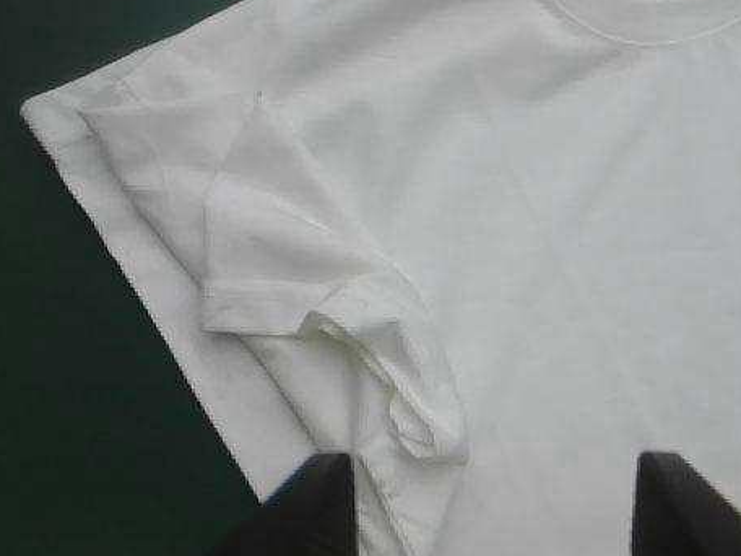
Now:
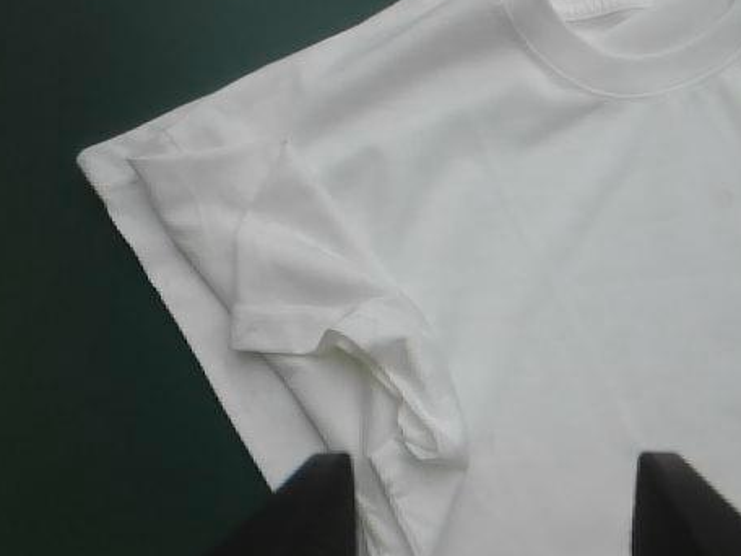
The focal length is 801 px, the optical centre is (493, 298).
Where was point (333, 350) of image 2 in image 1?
[317, 333]
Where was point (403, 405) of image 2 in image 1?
[396, 395]
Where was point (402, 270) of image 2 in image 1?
[393, 241]
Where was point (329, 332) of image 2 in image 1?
[312, 314]
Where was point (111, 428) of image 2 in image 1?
[68, 417]
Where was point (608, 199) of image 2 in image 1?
[623, 162]
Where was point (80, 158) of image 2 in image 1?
[24, 108]
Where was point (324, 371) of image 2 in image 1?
[307, 355]
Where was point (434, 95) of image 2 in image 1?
[429, 40]
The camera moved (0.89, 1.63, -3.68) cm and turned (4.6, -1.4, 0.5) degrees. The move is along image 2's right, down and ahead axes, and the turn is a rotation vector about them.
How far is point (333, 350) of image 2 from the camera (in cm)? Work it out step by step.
Match in image 1: (317, 333)
Lens distortion: small
Corrected for the turn = (317, 333) rotated by (-4.6, 1.4, -0.5) degrees = (337, 399)
Shift in y = 399 - 350 = 49 px
Pixels from centre = 399 - 298 = 101 px
Depth = (focal length * move down - pixels from centre * move ahead) / shift = (801 * 1.63 - 101 * (-3.68)) / 49 = (1305.63 - (-371.68)) / 49 = 1677.31 / 49 = 34.2 cm
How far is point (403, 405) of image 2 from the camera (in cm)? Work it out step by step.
Match in image 1: (396, 395)
Lens distortion: small
Corrected for the turn = (396, 395) rotated by (-4.6, 1.4, -0.5) degrees = (416, 461)
Shift in y = 461 - 405 = 56 px
Pixels from centre = 461 - 298 = 163 px
Depth = (focal length * move down - pixels from centre * move ahead) / shift = (801 * 1.63 - 163 * (-3.68)) / 56 = (1305.63 - (-599.84)) / 56 = 1905.47 / 56 = 34.0 cm
